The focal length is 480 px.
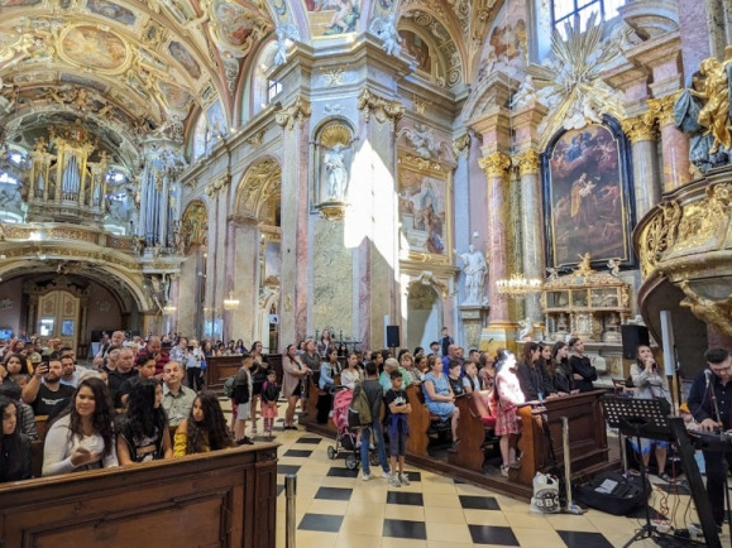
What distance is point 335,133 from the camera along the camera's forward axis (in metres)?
11.8

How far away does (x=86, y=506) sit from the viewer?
2101mm

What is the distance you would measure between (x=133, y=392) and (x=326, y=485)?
2634 mm

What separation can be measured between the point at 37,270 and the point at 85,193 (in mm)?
3896

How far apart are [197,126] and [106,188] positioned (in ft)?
19.0

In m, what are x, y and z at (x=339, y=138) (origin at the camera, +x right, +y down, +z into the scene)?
(-0.69, -3.39, 11.86)

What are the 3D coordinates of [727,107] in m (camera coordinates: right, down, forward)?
(4.20, -1.94, 5.86)

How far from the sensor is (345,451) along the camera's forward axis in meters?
5.88

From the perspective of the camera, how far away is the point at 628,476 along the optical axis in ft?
16.1

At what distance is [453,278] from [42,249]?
15.0m

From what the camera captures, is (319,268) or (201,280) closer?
(319,268)

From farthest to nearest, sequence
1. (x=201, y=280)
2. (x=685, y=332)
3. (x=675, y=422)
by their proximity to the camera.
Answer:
(x=201, y=280) > (x=685, y=332) > (x=675, y=422)

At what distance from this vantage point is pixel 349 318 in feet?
35.5

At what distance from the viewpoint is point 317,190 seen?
11430mm

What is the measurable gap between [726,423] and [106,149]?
80.2ft

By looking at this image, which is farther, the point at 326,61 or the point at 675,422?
the point at 326,61

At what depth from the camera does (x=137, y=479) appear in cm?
225

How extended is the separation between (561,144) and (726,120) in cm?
600

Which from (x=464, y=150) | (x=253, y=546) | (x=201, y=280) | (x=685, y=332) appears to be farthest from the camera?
(x=201, y=280)

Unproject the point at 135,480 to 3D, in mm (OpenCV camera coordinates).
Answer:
(-1123, 1006, 2244)

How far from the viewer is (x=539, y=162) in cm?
1218

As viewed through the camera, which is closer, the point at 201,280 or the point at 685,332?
the point at 685,332

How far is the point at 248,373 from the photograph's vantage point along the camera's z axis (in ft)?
20.2
